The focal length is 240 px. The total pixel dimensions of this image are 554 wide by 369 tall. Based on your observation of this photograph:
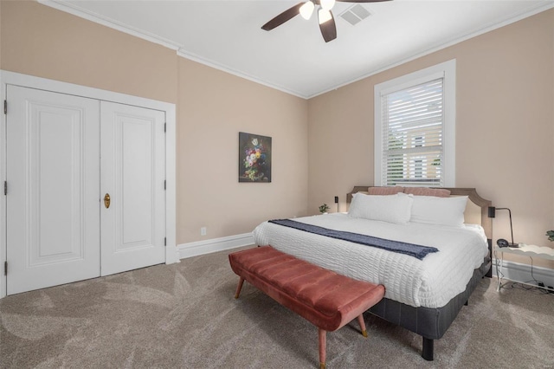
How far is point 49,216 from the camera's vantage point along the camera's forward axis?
2.45 meters

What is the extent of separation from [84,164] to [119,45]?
1.47 m

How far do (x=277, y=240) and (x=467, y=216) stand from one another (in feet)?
7.71

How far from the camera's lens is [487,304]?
6.95ft

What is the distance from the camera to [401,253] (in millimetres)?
1631

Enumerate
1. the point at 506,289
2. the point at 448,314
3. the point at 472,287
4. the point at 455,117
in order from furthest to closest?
1. the point at 455,117
2. the point at 506,289
3. the point at 472,287
4. the point at 448,314

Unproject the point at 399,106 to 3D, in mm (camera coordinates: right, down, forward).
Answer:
(1884, -1192, 3658)

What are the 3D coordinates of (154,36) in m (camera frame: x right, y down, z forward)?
(-1.56, -1.88, 3.04)

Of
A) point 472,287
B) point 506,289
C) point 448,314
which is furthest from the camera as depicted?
point 506,289

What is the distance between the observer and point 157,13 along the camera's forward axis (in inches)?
103

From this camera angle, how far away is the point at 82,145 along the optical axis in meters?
2.61

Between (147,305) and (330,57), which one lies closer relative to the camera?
(147,305)

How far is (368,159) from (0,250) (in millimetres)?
4615

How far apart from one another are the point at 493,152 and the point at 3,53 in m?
5.20

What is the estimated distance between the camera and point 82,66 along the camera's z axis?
8.59 feet

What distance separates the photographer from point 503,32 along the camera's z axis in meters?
2.72

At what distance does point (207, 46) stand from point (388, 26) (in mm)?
2307

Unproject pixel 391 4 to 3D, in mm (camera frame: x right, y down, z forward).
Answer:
(1182, -1852, 2451)

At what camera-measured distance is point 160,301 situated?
86.6 inches

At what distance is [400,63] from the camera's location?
11.7 feet

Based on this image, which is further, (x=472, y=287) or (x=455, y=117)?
(x=455, y=117)

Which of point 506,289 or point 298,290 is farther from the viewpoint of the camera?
point 506,289

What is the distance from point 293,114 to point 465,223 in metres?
3.38
